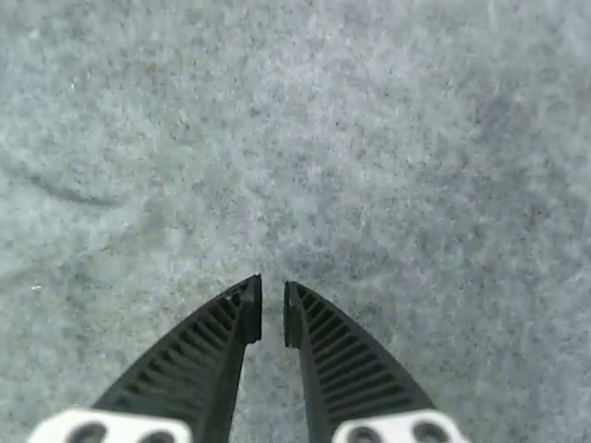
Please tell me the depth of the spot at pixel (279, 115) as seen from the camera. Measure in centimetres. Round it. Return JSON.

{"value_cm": 16}

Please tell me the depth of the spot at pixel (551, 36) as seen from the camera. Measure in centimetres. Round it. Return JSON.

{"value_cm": 16}

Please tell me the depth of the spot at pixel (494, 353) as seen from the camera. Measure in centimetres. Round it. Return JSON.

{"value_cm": 14}

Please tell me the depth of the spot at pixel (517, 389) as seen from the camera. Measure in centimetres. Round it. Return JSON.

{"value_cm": 14}

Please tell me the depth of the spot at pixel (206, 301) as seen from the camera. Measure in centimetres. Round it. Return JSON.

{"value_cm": 15}

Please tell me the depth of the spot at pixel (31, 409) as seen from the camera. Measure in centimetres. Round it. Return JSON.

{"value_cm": 13}

